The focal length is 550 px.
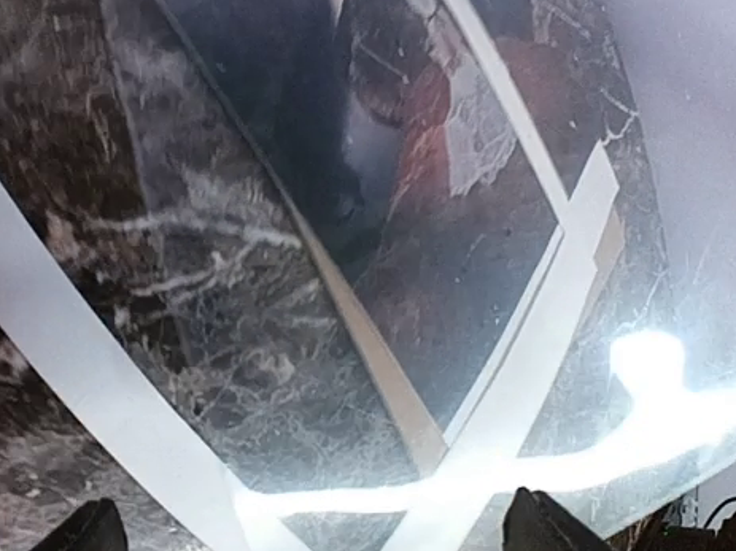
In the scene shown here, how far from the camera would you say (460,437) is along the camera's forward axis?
0.841 ft

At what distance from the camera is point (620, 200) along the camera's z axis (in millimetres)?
452

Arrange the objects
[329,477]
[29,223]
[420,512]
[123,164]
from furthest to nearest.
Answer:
[420,512] > [329,477] > [123,164] > [29,223]

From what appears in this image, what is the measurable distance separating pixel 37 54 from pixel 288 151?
9.8cm

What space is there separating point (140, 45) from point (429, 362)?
0.582ft

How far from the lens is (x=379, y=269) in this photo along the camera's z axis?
0.228 meters

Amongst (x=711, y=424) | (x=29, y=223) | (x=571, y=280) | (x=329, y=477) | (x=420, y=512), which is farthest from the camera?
(x=711, y=424)

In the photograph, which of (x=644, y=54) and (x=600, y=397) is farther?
(x=644, y=54)

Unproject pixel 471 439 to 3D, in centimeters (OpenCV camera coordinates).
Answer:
(5.2, 8.1, 26.2)

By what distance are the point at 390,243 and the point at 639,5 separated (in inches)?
22.32

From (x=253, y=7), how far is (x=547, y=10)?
31.0 centimetres

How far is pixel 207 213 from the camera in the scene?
0.583 ft

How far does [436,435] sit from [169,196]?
158mm

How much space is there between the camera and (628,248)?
1.481 ft

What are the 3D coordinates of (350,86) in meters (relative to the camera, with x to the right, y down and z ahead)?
(-0.007, -0.081, 0.226)

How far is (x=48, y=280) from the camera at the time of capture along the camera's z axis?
13.9 cm

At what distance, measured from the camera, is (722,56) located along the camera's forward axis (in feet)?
1.685

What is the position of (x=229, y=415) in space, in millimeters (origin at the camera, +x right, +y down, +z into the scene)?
(-46, 48, 177)

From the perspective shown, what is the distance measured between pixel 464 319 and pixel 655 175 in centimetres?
46.8

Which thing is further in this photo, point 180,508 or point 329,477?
point 329,477

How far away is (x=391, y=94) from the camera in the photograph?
244 millimetres

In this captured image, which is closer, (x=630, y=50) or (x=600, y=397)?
(x=600, y=397)

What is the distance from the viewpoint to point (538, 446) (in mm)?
310
